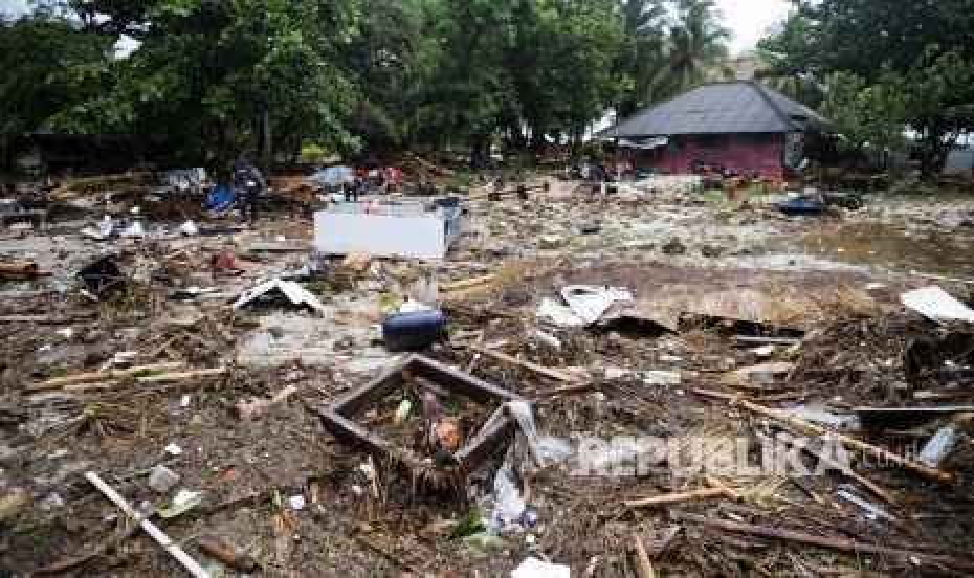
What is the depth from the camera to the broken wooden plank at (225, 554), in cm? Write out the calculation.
Edge pixels: (196, 543), (261, 570)
Physical size parallel to the image plane ≈ 36.6 cm
Apparent size = sqrt((261 - 196)^2 + (570 - 543)^2) = 70 px
Focal length ≈ 600 px
Depth = focal length * physical size / apparent size = 600 * 36.6 / 70 = 313.7 cm
